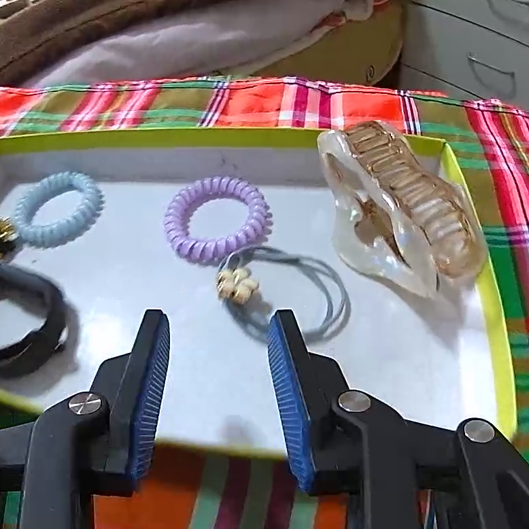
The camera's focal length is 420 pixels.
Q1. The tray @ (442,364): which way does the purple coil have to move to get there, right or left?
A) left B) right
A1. B)

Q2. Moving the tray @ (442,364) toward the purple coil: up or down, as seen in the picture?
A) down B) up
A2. B)

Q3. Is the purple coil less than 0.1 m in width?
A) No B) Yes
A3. B)

